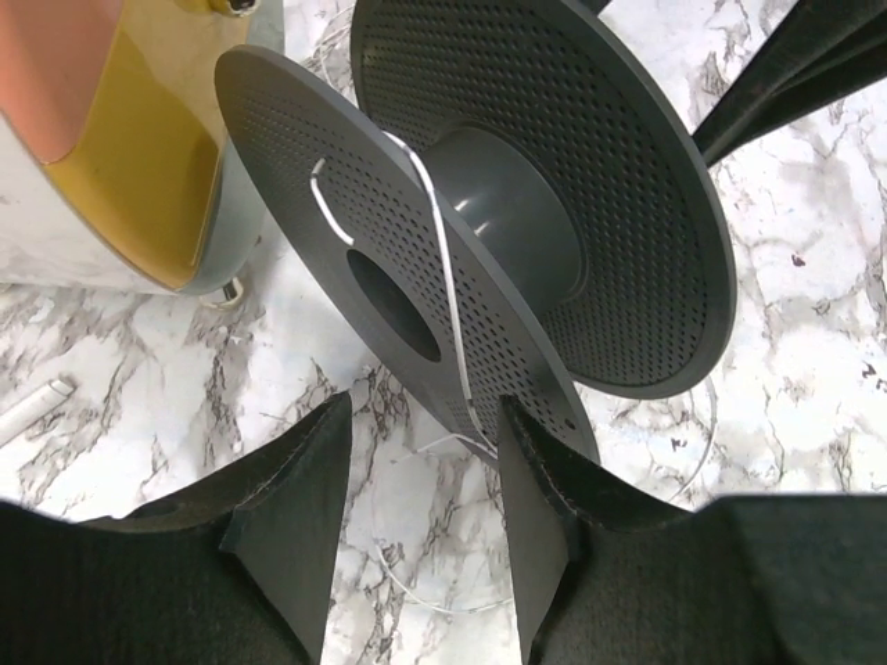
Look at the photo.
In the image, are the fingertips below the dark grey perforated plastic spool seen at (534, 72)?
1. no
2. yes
2. yes
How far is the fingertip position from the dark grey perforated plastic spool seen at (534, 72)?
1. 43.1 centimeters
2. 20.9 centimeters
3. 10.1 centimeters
3. 10.1 centimeters
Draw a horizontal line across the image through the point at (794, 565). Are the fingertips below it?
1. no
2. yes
1. no
